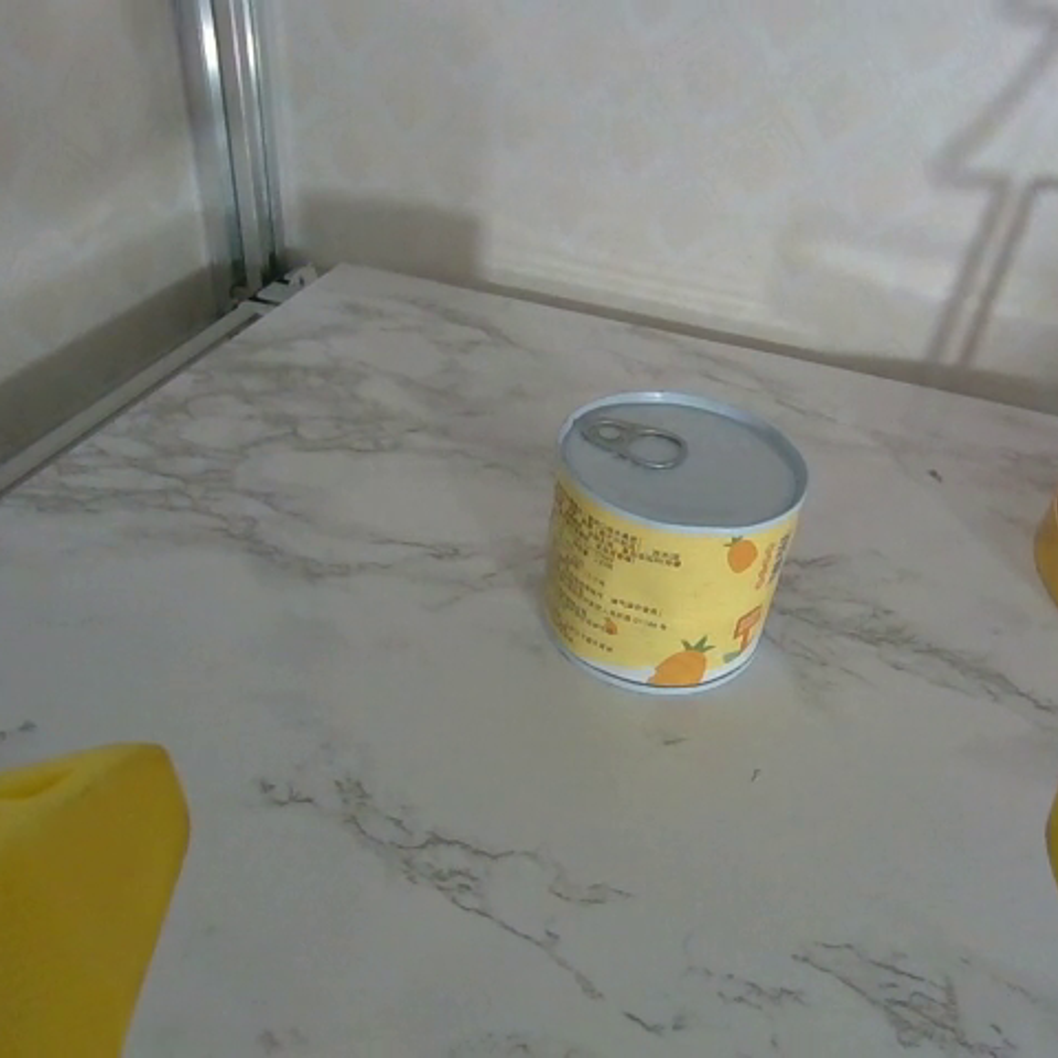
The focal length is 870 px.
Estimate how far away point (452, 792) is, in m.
0.225
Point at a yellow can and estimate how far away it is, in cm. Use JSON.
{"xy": [682, 490], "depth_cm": 24.3}
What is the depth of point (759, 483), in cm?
25.1
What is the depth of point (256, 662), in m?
0.252
